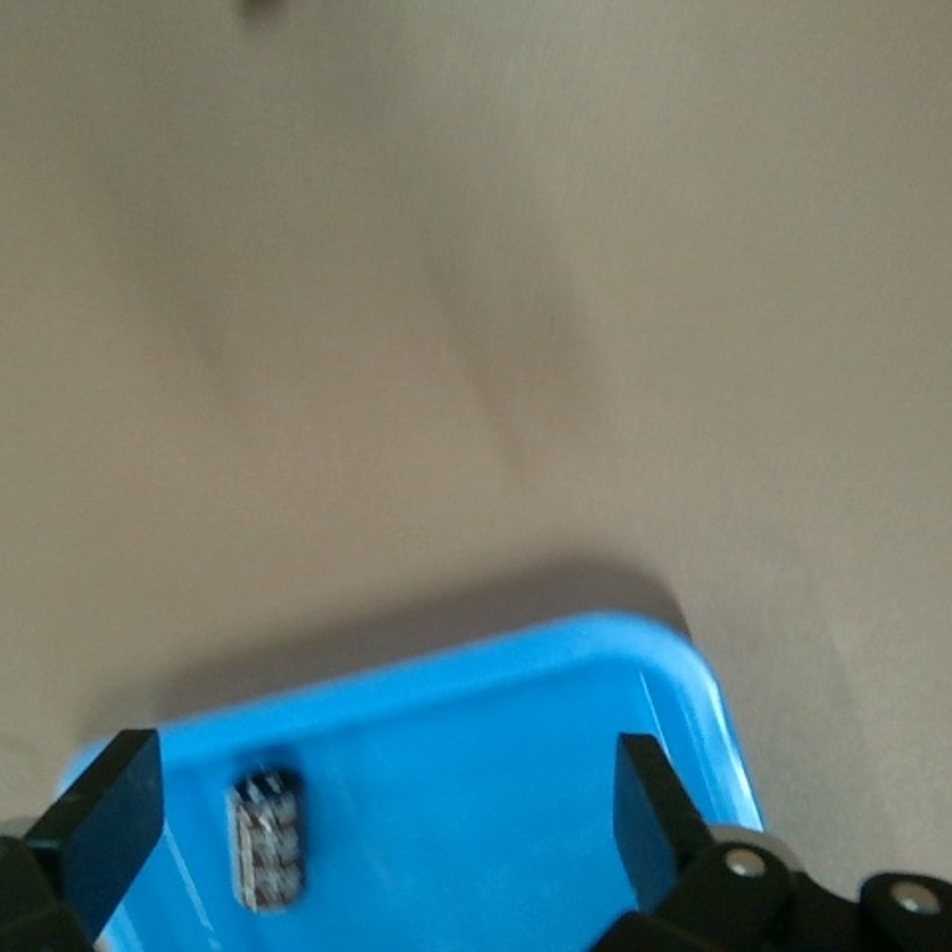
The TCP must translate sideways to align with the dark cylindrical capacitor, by 2 inches to the left.
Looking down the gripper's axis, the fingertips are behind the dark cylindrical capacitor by 5 inches.
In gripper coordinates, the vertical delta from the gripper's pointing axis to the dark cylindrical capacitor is 3 inches down.
